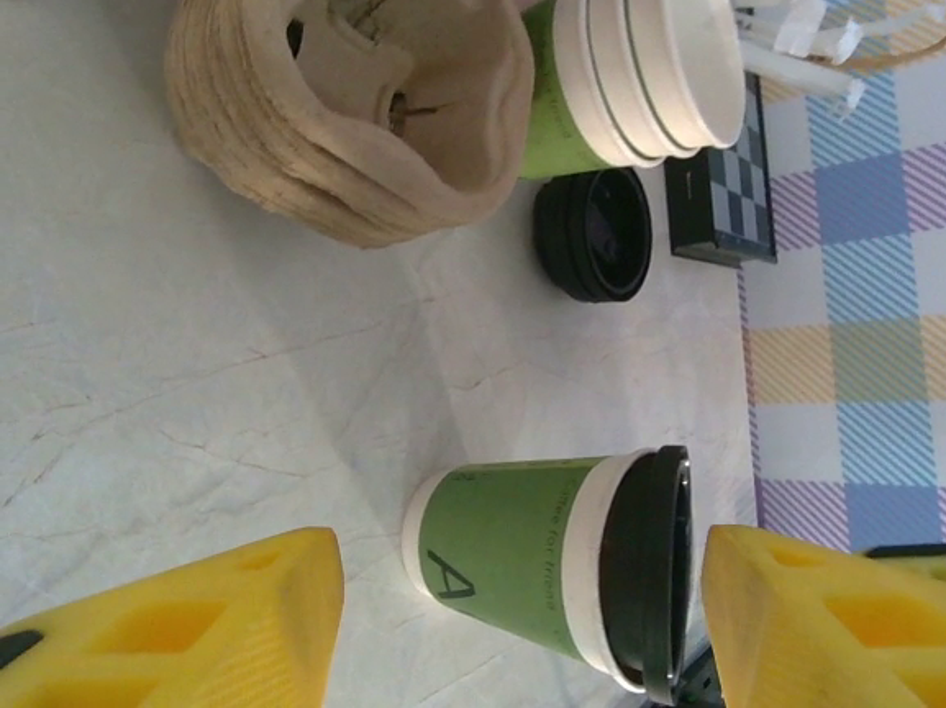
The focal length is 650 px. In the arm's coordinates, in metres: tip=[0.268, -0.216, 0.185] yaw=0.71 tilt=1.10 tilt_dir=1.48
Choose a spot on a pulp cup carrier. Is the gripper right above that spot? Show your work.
Pulp cup carrier: at (343, 86)
Where the gripper would land: (56, 509)
Gap right in the image ≈ 0.056 m
Gap up in the image ≈ 0.148 m
Image right, in the arm's axes = (cos(yaw), sin(yaw)) = (cos(0.71), sin(0.71)) = (0.758, 0.652)
Image up, in the arm's axes = (-sin(yaw), cos(yaw)) = (-0.652, 0.758)
Move = gap right × image right + gap up × image up = 0.056 × (0.758, 0.652) + 0.148 × (-0.652, 0.758) = (-0.054, 0.149) m
Target = tip + move = (0.268, -0.216) + (-0.054, 0.149) = (0.214, -0.067) m
Distance to move = √((-0.054)² + 0.149²) = 0.158 m
Lined up (within 0.02 m)? 0.158 ≥ 0.02, so no
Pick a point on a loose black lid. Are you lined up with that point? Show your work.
Loose black lid: at (594, 233)
Where the gripper would land: (56, 509)
Gap right in the image ≈ 0.262 m
Gap up in the image ≈ 0.151 m
Image right, in the arm's axes = (cos(yaw), sin(yaw)) = (cos(0.71), sin(0.71)) = (0.758, 0.652)
Image up, in the arm's axes = (-sin(yaw), cos(yaw)) = (-0.652, 0.758)
Move = gap right × image right + gap up × image up = 0.262 × (0.758, 0.652) + 0.151 × (-0.652, 0.758) = (0.100, 0.285) m
Target = tip + move = (0.268, -0.216) + (0.100, 0.285) = (0.368, 0.069) m
Distance to move = √(0.100² + 0.285²) = 0.302 m
Lined up (within 0.02 m)? 0.302 ≥ 0.02, so no
